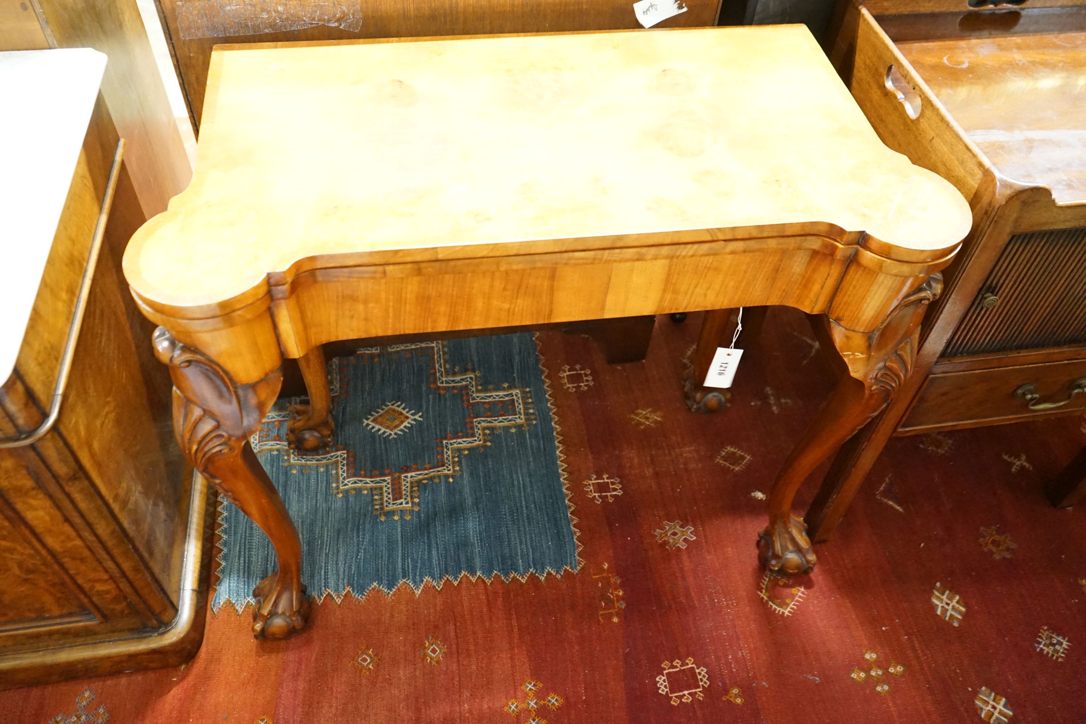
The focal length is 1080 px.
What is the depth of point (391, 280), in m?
1.16
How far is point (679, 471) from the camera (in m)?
1.84
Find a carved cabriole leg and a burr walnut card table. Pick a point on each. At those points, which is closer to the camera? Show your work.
Carved cabriole leg: at (238, 470), depth ~ 129.4 cm
Burr walnut card table: at (521, 222), depth ~ 116.1 cm
Depths: 116.1 < 129.4
Answer: burr walnut card table
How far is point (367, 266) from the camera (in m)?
1.14
